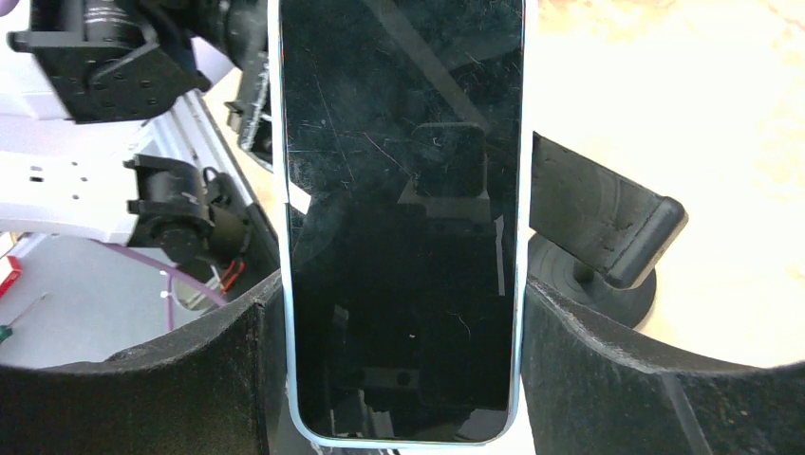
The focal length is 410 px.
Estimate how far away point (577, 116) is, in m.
0.41
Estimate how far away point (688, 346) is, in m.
0.32
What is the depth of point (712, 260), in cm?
33.4
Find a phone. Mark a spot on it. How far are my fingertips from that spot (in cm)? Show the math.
Where the fingertips would meet: pixel (405, 276), depth ≈ 15.0 cm
Phone: pixel (395, 71), depth ≈ 11.2 cm
Ahead = object depth − fingertip depth = 11.2 − 15.0 = -3.8 cm
Right of the fingertips ≈ -0.2 cm
Down from the fingertips ≈ -6.0 cm
Distance = √(ahead² + right² + down²) = √((-3.8)² + (-0.2)² + (-6.0)²) = 7.1 cm
